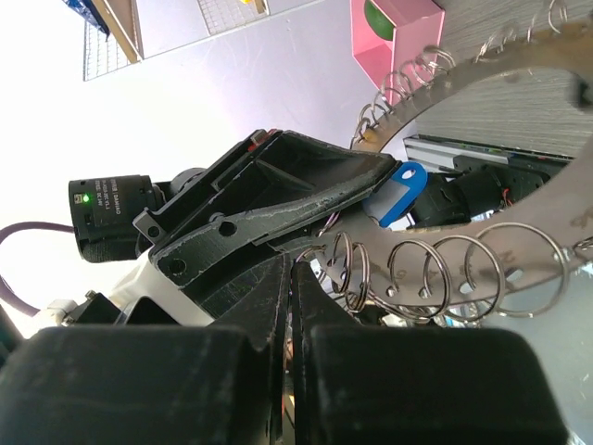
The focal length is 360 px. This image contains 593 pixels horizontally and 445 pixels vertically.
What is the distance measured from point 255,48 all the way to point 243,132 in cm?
15.9

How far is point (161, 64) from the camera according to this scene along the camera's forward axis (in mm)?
673

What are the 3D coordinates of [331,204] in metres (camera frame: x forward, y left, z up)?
(0.156, -0.014, 0.008)

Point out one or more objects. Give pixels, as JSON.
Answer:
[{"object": "keyring", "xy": [480, 244]}]

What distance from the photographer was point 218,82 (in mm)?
700

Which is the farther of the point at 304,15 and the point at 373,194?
the point at 304,15

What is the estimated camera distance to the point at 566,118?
37.3cm

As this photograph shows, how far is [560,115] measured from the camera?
1.244ft

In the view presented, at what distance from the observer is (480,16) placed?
437 millimetres

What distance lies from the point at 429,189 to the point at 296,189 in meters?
0.372

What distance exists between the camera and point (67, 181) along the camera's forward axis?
27.96 inches

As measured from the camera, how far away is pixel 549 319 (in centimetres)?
52.5

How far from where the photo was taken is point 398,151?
2.698 feet

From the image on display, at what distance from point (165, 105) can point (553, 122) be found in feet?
2.054

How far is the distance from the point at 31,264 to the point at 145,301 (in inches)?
28.58

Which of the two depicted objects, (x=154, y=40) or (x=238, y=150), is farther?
(x=154, y=40)

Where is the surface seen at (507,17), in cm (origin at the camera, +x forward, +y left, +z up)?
(39.7, -23.1, 22.6)

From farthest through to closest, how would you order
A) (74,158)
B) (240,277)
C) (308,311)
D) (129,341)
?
(74,158), (240,277), (308,311), (129,341)
